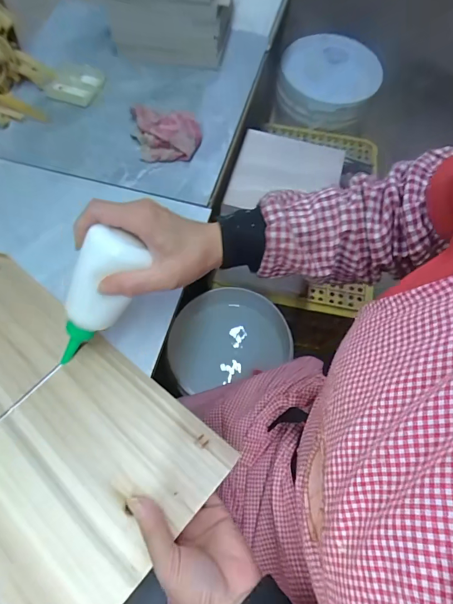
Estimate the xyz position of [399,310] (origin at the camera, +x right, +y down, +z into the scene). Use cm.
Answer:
(10.7, 0.5, 22.9)

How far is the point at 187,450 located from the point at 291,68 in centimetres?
107.6

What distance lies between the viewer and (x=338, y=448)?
21.5 cm

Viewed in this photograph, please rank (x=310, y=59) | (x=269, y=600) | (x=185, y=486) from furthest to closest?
(x=310, y=59) → (x=185, y=486) → (x=269, y=600)

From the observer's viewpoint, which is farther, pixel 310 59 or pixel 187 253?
pixel 310 59

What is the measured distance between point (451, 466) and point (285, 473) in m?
0.265

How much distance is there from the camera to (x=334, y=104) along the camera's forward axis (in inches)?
44.22

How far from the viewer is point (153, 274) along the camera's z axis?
32.5 centimetres

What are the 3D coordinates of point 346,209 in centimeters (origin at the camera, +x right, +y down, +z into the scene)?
(11.2, -8.7, 34.5)

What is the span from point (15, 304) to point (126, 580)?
0.300m

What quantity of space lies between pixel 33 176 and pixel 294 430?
487 millimetres

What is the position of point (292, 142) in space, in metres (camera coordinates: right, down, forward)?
(0.123, -0.300, 0.690)

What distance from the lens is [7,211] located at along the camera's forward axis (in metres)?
0.493

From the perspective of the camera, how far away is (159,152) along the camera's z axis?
1.707 feet

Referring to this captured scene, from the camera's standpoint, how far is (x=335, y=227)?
1.167 ft

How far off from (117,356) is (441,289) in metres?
0.319

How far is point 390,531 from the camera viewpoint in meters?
0.163

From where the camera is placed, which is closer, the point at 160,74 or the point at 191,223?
the point at 191,223

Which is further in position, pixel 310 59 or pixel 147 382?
pixel 310 59

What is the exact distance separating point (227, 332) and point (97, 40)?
59.0cm

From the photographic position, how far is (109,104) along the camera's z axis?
58.6cm

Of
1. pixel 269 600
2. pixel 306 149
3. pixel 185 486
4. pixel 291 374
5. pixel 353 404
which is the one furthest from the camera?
pixel 306 149

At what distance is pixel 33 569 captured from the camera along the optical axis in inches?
12.56
